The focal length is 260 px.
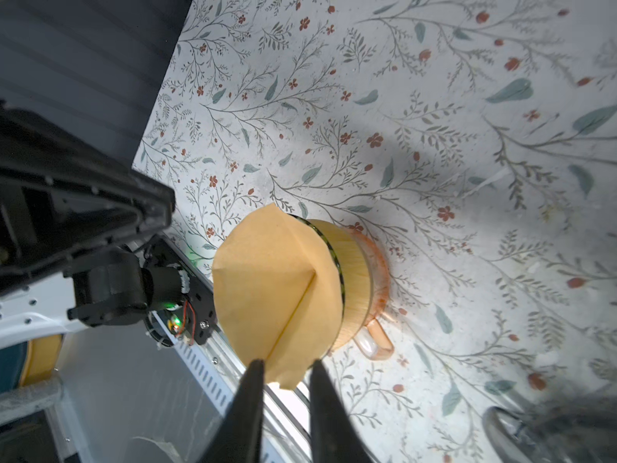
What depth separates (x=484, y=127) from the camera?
0.256 m

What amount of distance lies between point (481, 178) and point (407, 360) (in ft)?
0.585

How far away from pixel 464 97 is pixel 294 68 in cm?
21.4

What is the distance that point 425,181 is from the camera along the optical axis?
10.81 inches

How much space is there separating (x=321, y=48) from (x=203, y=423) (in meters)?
0.524

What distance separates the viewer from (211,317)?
14.85 inches

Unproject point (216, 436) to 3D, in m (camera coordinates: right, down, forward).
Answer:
(-0.022, 0.045, 0.060)

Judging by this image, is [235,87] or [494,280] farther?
[235,87]

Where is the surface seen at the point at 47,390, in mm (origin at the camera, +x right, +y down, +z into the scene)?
(-610, 347, 563)

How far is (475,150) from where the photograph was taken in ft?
0.847

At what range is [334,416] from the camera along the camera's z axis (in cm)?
6.9

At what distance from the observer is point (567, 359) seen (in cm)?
22.2

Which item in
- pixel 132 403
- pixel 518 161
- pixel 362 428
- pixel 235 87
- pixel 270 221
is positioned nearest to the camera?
pixel 270 221

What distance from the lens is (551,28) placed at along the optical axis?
240mm

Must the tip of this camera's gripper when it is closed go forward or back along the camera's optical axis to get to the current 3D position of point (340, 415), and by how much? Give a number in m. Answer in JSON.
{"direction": "back", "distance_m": 0.026}

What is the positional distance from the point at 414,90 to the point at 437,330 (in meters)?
0.231

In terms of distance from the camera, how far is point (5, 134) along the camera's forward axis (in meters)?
0.104

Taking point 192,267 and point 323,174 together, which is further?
point 192,267

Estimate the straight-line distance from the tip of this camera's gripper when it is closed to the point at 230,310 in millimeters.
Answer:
92

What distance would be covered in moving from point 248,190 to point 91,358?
526mm

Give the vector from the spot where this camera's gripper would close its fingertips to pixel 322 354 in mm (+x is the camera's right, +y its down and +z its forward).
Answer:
(16, 15, 51)

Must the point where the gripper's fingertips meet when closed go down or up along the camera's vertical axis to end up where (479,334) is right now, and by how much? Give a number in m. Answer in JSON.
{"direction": "down", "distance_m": 0.037}

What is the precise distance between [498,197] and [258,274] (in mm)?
222

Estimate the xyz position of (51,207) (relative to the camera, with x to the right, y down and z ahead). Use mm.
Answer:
(-133, -12, 123)

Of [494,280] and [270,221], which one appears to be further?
[494,280]

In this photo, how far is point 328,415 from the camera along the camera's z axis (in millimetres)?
70

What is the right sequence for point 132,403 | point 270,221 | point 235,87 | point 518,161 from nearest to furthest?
1. point 270,221
2. point 518,161
3. point 235,87
4. point 132,403
